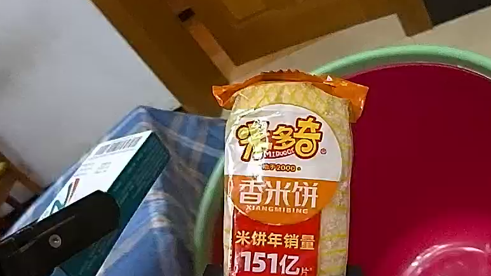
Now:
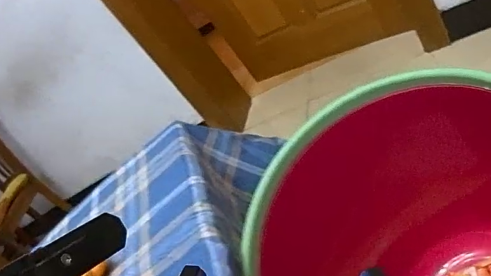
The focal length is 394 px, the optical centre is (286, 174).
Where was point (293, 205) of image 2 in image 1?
hidden
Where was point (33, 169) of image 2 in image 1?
[11, 157]
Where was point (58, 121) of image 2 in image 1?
[36, 108]
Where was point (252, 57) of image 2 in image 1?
[231, 41]
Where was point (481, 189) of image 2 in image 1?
[457, 176]
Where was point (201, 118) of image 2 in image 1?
[178, 104]
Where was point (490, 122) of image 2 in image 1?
[464, 104]
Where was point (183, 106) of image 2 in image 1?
[161, 91]
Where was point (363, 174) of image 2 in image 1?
hidden
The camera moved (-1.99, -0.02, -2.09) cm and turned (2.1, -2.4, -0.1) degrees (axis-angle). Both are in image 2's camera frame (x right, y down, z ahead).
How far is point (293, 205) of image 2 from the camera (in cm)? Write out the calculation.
In image 1: hidden, so can't triangulate
Depth by eye ≈ 33.1 cm
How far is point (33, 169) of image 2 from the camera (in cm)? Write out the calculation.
In image 1: (11, 157)
Lens distortion: too large to triangulate
Depth by eye ≈ 185.3 cm
